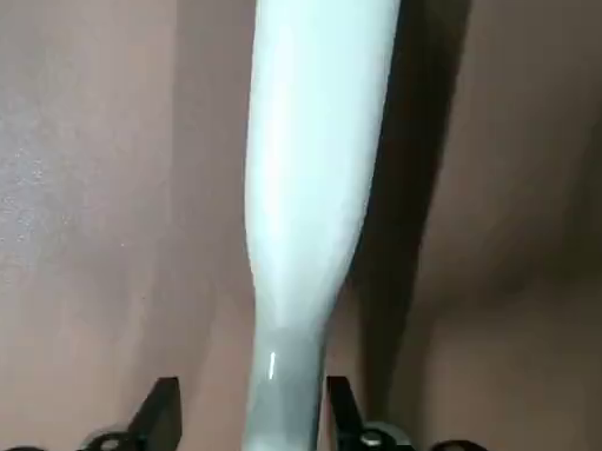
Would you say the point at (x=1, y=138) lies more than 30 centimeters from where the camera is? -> No.
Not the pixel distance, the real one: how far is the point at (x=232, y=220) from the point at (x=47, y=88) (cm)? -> 9.1 centimeters.
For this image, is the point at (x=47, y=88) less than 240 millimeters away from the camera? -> Yes.
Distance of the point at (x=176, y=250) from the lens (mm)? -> 193 millimeters.
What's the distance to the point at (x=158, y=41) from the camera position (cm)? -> 17.5 centimeters.
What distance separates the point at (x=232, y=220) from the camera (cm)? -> 19.1 centimeters.
